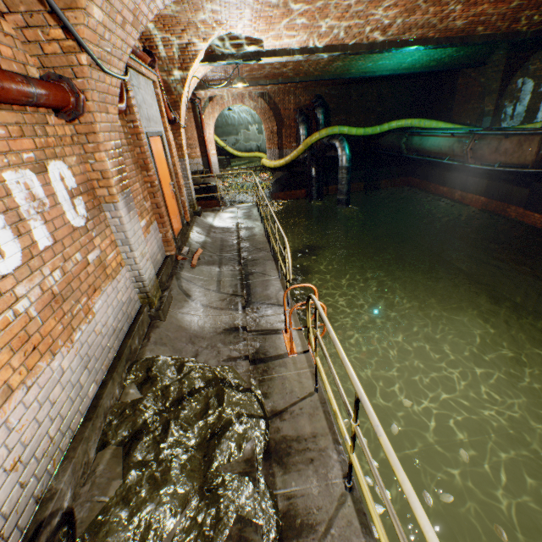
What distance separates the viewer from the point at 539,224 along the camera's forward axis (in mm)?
9656

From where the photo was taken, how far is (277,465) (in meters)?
2.58

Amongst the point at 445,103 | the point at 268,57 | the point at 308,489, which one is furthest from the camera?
the point at 445,103

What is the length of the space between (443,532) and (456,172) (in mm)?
13954

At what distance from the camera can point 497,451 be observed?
23.4 ft

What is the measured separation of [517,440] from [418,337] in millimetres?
4276

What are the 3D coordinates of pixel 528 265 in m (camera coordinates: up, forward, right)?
(0.21, 10.20, 9.70)

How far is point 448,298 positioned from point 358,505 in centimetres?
1282

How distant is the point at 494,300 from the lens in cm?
1151

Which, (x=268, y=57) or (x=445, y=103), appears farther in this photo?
(x=445, y=103)

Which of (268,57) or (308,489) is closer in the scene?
(308,489)

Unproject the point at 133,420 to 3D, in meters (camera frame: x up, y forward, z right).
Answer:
(-1.40, 2.54, -1.29)

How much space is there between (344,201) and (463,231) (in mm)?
5840

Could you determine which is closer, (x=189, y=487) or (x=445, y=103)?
(x=189, y=487)

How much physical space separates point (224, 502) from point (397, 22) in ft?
29.7

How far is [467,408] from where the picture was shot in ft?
27.3

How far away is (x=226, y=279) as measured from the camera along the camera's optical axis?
18.3 ft

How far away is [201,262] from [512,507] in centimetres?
909

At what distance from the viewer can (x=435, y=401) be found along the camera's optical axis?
865cm

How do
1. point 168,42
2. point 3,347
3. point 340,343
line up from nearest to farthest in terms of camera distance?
point 3,347 → point 168,42 → point 340,343

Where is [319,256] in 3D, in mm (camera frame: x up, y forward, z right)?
(942, 17219, 3094)

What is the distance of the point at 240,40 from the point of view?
20.1ft

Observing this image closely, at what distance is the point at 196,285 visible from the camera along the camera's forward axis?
518 cm
